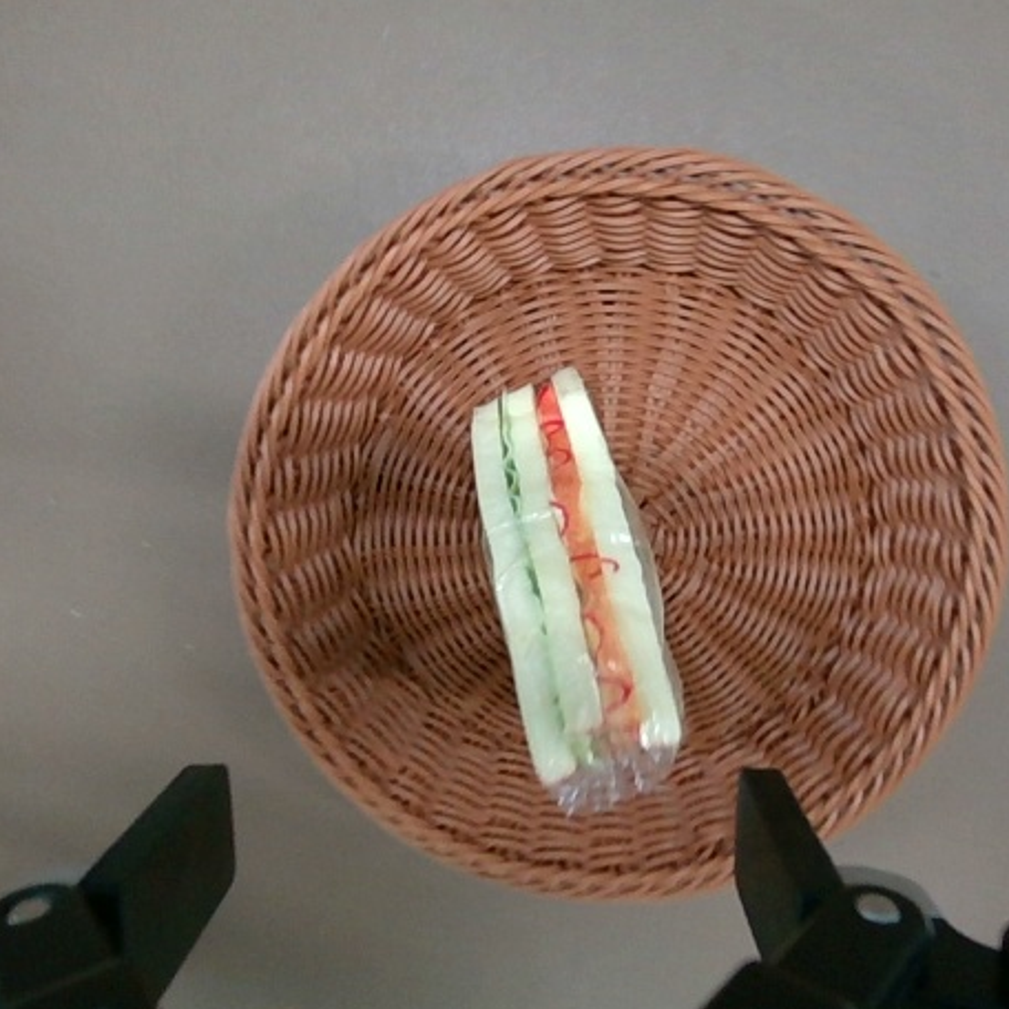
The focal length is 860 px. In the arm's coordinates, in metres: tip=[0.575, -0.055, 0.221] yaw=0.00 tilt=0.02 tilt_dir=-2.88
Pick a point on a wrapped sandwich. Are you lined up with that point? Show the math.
Wrapped sandwich: pixel (571, 605)
Where the gripper would land: (522, 599)
Error right in the picture: about 0.016 m
Error up in the picture: about 0.000 m
Picture right, in the arm's axes = (cos(yaw), sin(yaw)) = (cos(0.00), sin(0.00)) = (1.000, 0.000)
Picture up, in the arm's axes = (-sin(yaw), cos(yaw)) = (0.000, 1.000)
Move = error right * picture right + error up * picture up = 0.016 * (1.000, 0.000) + 0.000 * (0.000, 1.000) = (0.016, 0.000) m
Goal = tip + move = (0.575, -0.055) + (0.016, 0.000) = (0.591, -0.055) m
Distance to move = sqrt(0.016^2 + 0.000^2) = 0.016 m
Lined up (within 0.02 m)? 0.016 < 0.02, so yes
